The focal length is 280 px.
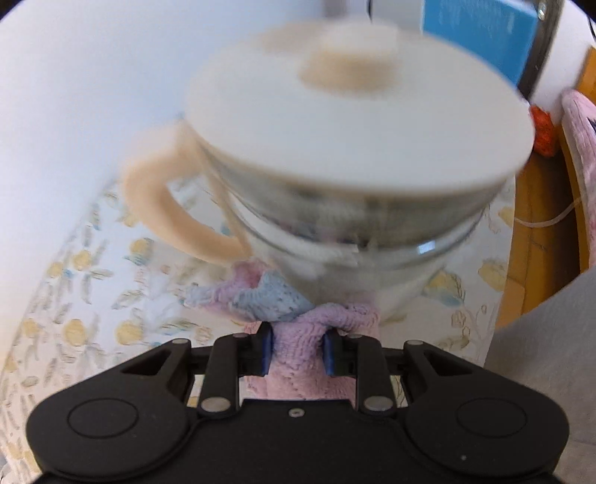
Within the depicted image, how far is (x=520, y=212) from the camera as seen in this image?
1064 millimetres

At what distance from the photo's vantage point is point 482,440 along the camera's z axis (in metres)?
0.040

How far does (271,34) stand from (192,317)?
227mm

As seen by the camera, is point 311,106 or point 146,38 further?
point 146,38

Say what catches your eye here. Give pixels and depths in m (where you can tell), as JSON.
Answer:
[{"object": "container", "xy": [335, 231]}, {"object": "round knob", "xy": [346, 73], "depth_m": 0.083}, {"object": "lemon-print bench", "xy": [75, 298], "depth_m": 0.257}]

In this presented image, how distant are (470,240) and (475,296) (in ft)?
0.194

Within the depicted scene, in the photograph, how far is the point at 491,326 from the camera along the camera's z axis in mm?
202

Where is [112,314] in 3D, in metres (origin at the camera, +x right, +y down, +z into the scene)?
(-0.197, 0.063, 0.241)

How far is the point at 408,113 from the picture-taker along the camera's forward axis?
0.077m

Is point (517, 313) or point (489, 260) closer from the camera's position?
point (489, 260)

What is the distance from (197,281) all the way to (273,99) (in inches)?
7.96

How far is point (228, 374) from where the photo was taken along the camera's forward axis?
0.236 feet

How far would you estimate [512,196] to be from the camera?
263mm

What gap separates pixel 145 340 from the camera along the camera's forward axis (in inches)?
8.80

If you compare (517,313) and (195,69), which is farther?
(517,313)

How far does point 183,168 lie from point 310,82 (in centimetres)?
8.1

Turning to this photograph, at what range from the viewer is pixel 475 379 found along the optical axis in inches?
2.42

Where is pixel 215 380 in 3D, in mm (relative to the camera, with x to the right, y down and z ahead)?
(-23, 34, 68)
